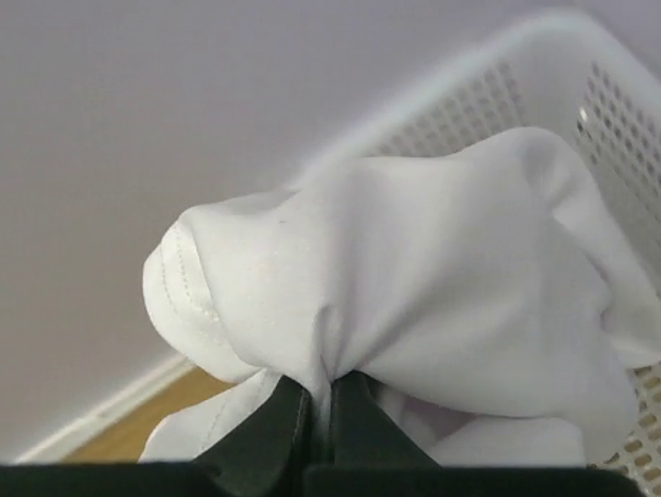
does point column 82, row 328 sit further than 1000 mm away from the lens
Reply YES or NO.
NO
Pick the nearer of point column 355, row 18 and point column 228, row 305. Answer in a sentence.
The closer one is point column 228, row 305.
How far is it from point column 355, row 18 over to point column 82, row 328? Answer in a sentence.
It's about 308 mm.
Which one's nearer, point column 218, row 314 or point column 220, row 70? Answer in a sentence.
Point column 218, row 314 is closer to the camera.
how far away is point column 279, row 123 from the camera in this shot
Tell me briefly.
352 mm, roughly.
